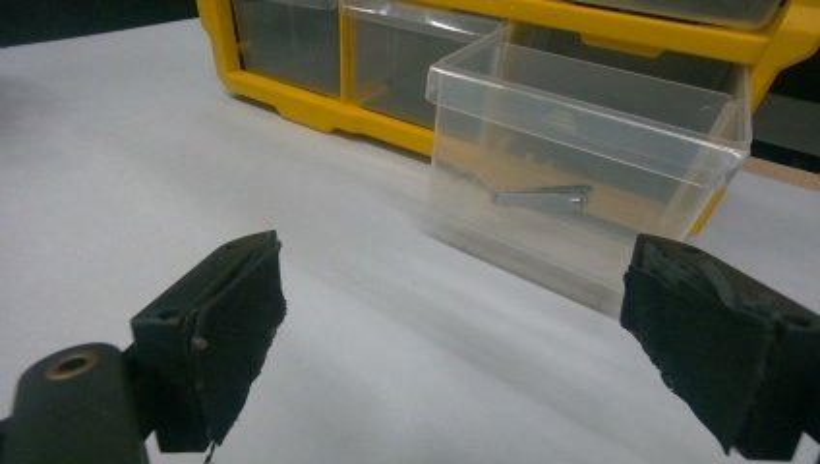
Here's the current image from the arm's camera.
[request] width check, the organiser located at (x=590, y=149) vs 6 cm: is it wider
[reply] yes
